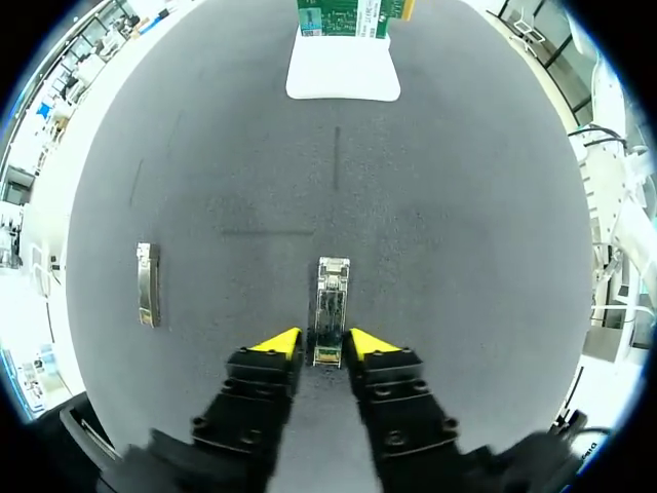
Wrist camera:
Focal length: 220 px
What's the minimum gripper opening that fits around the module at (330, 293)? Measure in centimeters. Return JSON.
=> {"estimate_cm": 1.6}
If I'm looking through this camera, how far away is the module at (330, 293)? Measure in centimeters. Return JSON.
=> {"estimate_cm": 10.7}
